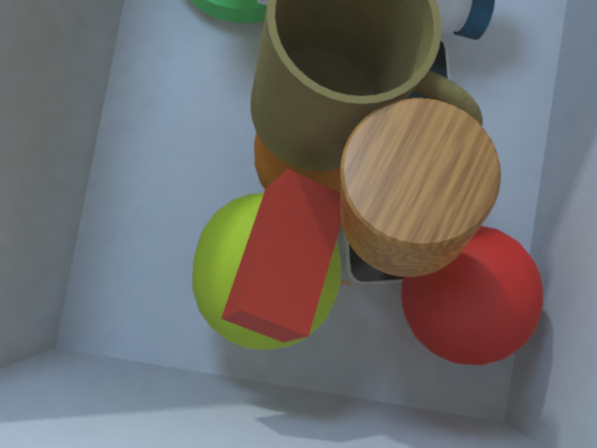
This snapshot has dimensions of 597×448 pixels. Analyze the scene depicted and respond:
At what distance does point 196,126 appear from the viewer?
16.88 inches

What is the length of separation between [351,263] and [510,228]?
4.24 inches

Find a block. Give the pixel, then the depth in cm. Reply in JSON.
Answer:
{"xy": [285, 259], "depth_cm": 28.3}

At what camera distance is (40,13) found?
11.94 inches

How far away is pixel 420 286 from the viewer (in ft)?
1.197

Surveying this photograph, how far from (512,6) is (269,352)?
10.88 inches

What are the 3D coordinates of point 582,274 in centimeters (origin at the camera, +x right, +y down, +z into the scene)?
(15.1, 2.7, 35.6)

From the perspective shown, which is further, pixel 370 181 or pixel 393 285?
pixel 393 285

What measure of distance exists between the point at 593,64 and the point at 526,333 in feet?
0.530

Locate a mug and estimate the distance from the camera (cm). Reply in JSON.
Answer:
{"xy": [344, 64], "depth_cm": 35.0}

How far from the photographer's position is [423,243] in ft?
0.781

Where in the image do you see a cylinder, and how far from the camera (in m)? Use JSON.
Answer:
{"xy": [417, 185], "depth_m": 0.244}

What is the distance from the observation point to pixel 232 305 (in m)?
0.286

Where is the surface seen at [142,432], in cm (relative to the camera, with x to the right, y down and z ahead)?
(-6.1, 8.1, 26.2)

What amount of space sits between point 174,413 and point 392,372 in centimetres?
16.9

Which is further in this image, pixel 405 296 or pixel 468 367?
pixel 468 367

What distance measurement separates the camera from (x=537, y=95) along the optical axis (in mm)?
440

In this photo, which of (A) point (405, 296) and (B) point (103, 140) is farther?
(B) point (103, 140)

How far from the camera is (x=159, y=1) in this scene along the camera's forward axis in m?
0.433

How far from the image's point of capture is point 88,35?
1.228 ft
